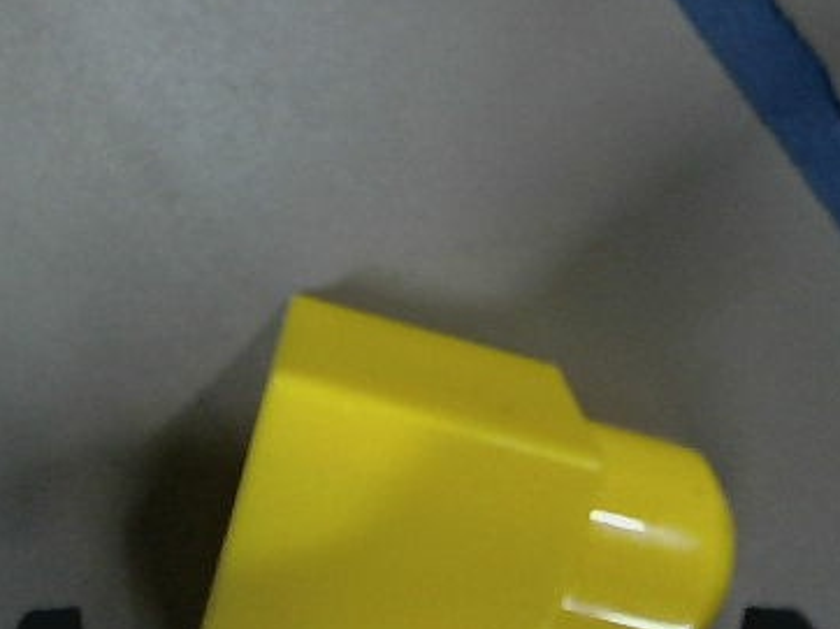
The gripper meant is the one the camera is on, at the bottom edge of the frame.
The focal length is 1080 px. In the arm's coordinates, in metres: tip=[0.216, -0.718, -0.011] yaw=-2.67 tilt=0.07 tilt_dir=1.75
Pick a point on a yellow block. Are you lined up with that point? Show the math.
Yellow block: pixel (421, 581)
Going straight down, the gripper lands at: (419, 624)
Offset right in the image ≈ -0.002 m
Offset up in the image ≈ 0.028 m
Image right, in the arm's axes = (cos(yaw), sin(yaw)) = (cos(-2.67), sin(-2.67)) = (-0.891, -0.454)
Image up, in the arm's axes = (-sin(yaw), cos(yaw)) = (0.454, -0.891)
Move = offset right · image right + offset up · image up = -0.002 · (-0.891, -0.454) + 0.028 · (0.454, -0.891) = (0.014, -0.024) m
Target = tip + move = (0.216, -0.718) + (0.014, -0.024) = (0.230, -0.742) m
Length of the move = √(0.014² + (-0.024)²) = 0.028 m
Lined up (within 0.02 m)? 0.028 ≥ 0.02, so no
